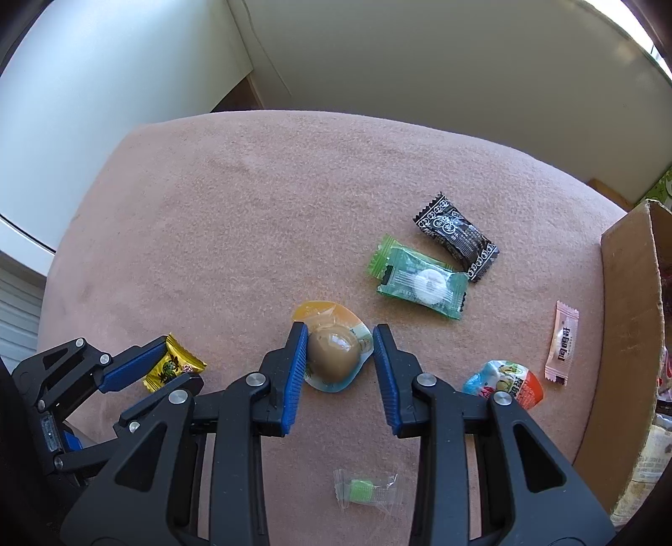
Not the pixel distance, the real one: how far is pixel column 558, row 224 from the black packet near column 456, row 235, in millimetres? It comes to 92 mm.
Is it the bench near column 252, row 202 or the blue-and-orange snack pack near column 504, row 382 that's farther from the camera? The bench is further.
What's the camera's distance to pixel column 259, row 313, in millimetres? About 143 mm.
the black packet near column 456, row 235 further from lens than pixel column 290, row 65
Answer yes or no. No
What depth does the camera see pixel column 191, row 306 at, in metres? Looks like 0.150 m.
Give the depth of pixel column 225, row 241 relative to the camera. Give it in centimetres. I'd say 16.3 cm.
